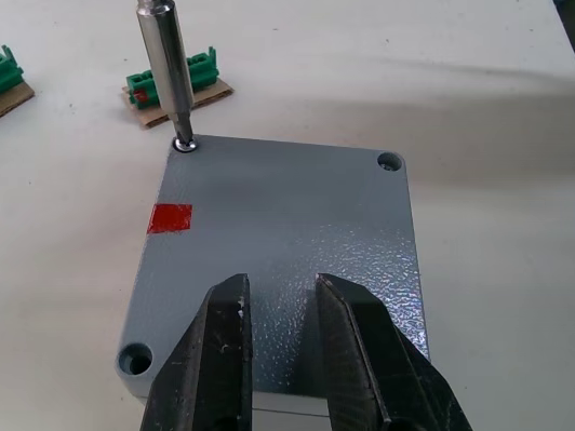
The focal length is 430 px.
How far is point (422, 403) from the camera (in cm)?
6.0
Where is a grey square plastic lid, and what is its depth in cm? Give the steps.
Position in the image: (286, 212)
Endpoints: (140, 266), (417, 267)
Apparent size = √((417 - 140)² + (267 - 266)²) = 277 px
Real size ≈ 7.0 cm
Distance = focal length × real size / apparent size = 430 × 7.0 / 277 = 10.9 cm
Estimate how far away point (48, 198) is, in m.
0.194
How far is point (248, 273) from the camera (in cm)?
10.7
